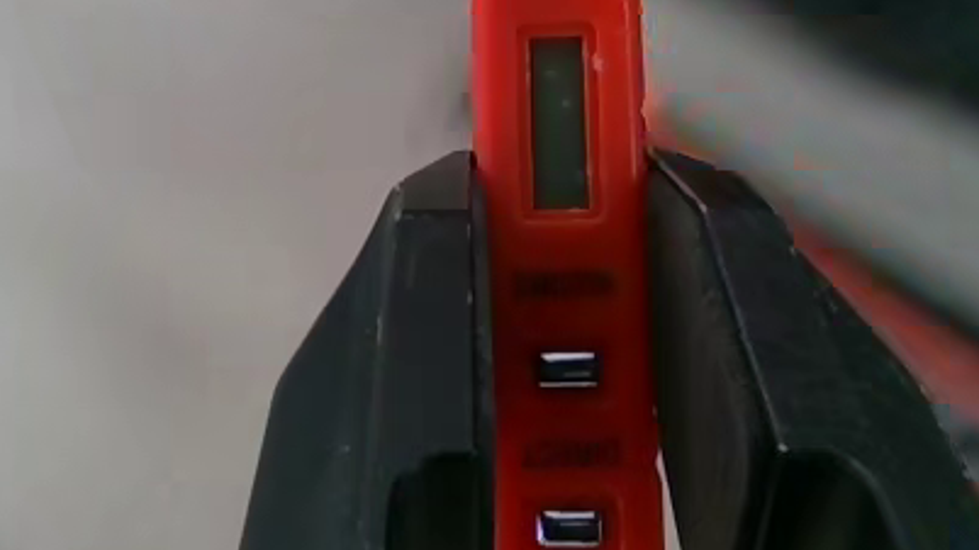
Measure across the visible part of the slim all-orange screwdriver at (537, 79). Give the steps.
Actual size ≈ 1.5 cm
Edge pixels: (474, 83), (642, 75)
Apparent size = √((642 − 474)² + (83 − 75)²) = 168 px
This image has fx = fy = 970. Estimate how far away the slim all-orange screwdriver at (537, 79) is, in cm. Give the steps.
Distance = focal length × actual size ÷ apparent size = 970 × 1.5 ÷ 168 = 8.7 cm
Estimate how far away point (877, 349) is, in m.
0.07
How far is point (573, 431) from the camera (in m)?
0.09
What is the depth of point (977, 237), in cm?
13.7
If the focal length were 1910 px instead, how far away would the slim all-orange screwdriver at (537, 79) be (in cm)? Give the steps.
Distance = focal length × actual size ÷ apparent size = 1910 × 1.5 ÷ 168 = 17.1 cm
